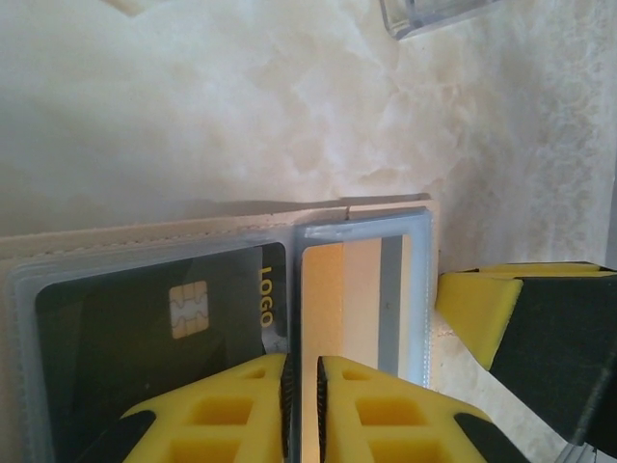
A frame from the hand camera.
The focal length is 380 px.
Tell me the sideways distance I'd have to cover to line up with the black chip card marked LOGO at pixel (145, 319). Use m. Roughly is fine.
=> left: 0.03 meters
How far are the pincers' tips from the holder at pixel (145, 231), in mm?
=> around 51 millimeters
